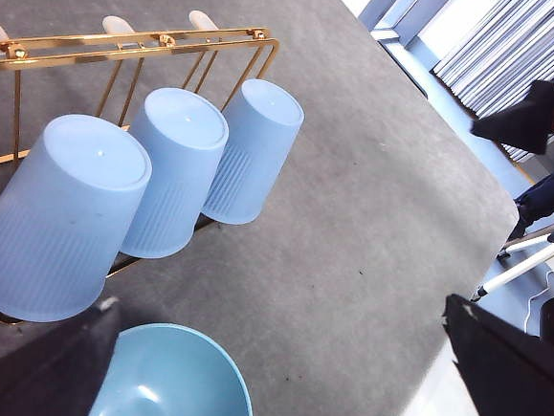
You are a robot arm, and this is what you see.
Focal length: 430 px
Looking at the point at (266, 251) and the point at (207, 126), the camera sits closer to the point at (207, 126).
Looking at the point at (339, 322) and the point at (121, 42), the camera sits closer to the point at (121, 42).
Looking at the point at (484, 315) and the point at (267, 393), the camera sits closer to the point at (484, 315).
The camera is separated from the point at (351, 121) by 69.8 cm.
